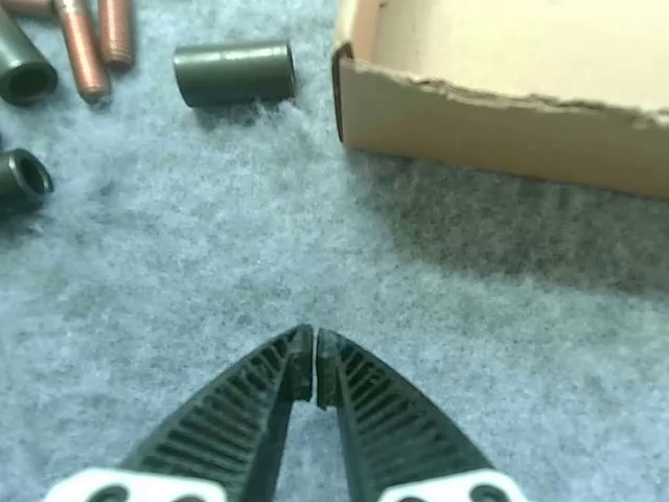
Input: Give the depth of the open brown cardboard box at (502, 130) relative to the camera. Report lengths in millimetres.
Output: Approximately 110 millimeters
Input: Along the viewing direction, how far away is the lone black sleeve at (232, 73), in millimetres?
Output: Approximately 138 millimeters
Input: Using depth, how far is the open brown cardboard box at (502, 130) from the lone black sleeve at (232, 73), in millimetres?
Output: Approximately 79 millimeters
